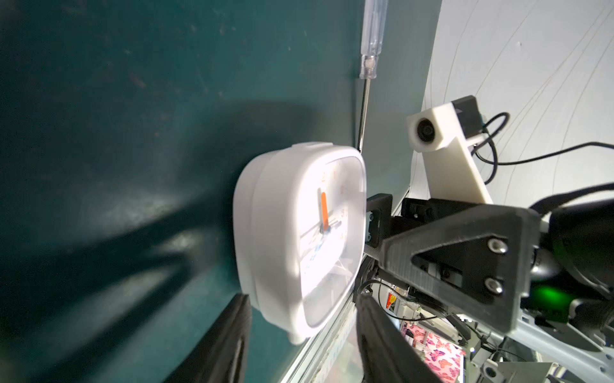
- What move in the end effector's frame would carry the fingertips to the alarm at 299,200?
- 0.1 in to the left, 1.7 in up, 0.5 in forward
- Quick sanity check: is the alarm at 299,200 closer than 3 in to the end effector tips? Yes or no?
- Yes
